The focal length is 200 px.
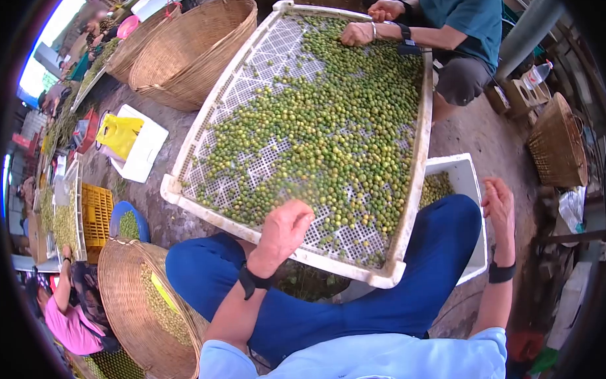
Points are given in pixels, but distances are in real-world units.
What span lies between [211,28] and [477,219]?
1270 mm

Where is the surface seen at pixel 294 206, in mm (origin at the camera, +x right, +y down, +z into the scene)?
(-14, 26, 321)

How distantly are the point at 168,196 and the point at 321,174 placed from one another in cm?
36.9

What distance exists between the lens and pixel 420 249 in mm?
338

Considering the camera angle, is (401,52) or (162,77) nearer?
(401,52)

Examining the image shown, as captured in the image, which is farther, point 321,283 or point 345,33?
point 321,283

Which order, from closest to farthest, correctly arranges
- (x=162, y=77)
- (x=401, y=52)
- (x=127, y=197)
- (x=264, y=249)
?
(x=264, y=249)
(x=401, y=52)
(x=162, y=77)
(x=127, y=197)

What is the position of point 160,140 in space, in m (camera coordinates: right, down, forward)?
(-0.702, -0.235, 0.791)

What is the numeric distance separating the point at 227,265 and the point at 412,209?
40.2cm

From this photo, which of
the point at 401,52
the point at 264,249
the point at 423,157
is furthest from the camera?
the point at 401,52

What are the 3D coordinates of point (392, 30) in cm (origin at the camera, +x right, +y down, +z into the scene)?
(24.3, -43.9, 38.9)

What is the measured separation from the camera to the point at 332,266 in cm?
37.3

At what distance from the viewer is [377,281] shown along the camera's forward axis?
33.8 centimetres

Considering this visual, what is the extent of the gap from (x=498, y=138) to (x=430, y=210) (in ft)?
2.73

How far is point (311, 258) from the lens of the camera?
15.01 inches

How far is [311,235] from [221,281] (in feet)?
0.69

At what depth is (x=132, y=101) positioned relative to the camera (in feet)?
2.99

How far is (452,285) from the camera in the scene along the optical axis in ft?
0.99

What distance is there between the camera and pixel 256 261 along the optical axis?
0.978 feet

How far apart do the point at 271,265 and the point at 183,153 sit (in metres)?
0.36

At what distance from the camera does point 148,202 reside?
78.1 cm

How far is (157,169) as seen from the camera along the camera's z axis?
2.676 ft
